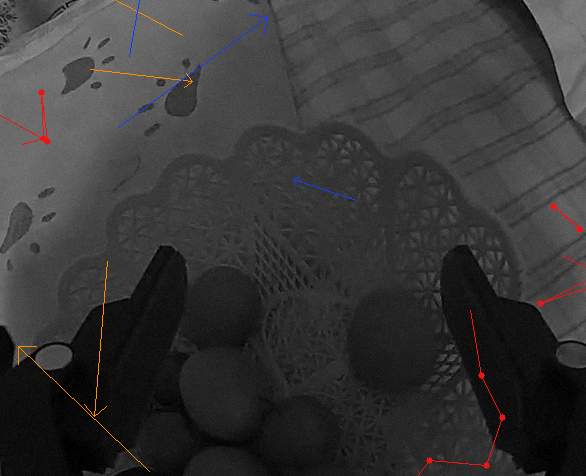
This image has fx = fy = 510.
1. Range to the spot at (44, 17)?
I'd estimate 29.5 inches.
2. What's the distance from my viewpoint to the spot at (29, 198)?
Its depth is about 13.7 inches.
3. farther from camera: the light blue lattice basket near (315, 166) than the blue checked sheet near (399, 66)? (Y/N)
N
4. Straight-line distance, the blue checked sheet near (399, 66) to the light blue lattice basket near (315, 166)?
4.9 inches
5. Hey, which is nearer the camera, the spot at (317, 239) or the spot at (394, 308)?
The spot at (394, 308) is closer to the camera.
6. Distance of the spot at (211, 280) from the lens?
Close to 8.7 inches.
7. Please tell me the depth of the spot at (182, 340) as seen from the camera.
9.6 inches or so.
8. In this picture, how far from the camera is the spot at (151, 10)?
About 15.8 inches.
